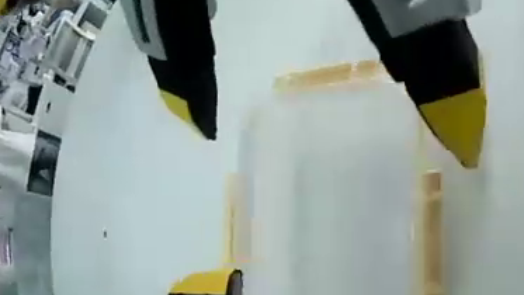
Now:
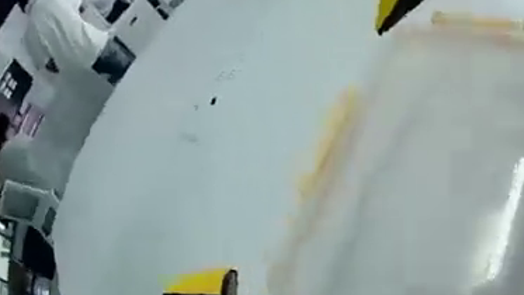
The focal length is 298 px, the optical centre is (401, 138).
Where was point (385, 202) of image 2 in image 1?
out of view
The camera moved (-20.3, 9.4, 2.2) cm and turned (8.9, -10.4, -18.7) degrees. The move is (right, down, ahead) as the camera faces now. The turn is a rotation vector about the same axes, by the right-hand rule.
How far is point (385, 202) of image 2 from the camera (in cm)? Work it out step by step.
Same point in image 1: out of view, so can't triangulate
Estimated depth: about 19.3 cm
